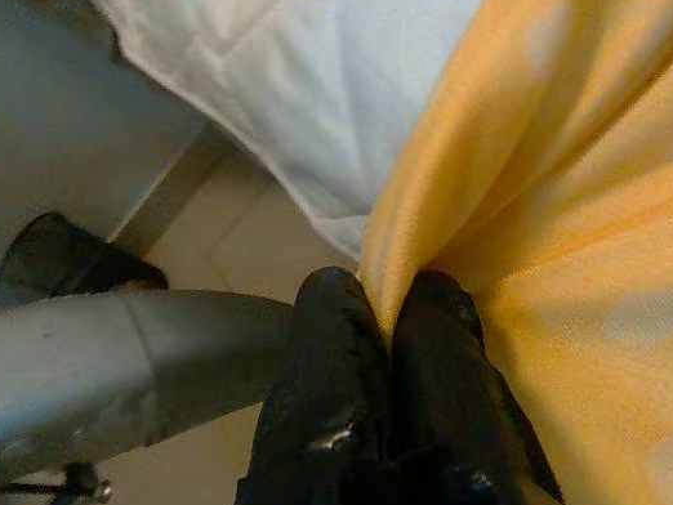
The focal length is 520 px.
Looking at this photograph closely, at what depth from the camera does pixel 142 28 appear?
0.381 meters

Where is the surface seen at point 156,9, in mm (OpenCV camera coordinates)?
(-124, -167, 358)

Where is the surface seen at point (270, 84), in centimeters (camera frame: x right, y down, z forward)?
(-3.2, -7.9, 24.8)

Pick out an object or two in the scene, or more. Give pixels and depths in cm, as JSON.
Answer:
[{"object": "yellow fabric", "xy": [594, 271], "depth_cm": 8.9}]

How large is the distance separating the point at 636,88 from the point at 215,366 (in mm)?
306

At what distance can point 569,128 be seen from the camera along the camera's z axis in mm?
87

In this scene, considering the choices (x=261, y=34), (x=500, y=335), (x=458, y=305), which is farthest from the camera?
(x=261, y=34)

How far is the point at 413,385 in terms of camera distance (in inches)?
2.56

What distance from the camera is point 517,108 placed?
8.2cm

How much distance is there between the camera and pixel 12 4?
2.851ft

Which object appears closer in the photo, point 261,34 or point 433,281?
point 433,281

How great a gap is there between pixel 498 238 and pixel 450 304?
27mm

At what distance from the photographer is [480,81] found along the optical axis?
0.259 feet

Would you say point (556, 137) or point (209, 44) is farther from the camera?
point (209, 44)

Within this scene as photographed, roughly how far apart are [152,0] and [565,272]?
0.366 m

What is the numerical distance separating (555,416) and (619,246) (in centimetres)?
3.0

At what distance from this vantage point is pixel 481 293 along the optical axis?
10.1 cm

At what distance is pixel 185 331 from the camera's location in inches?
13.22
